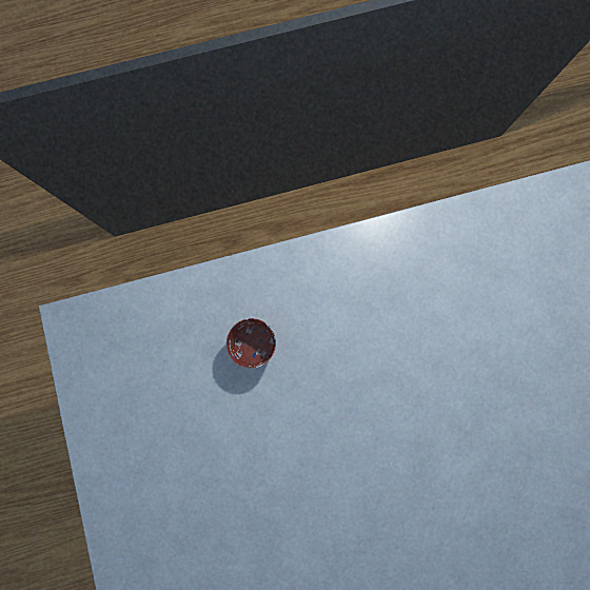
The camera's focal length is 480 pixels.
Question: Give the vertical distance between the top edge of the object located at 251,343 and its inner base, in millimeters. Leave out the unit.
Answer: 64

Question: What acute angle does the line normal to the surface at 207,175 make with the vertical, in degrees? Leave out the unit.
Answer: 90

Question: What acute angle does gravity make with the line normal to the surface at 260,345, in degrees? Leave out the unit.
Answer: 0

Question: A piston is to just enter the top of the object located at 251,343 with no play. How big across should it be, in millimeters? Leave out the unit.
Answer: 90

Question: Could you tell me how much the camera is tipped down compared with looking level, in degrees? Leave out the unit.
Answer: 83

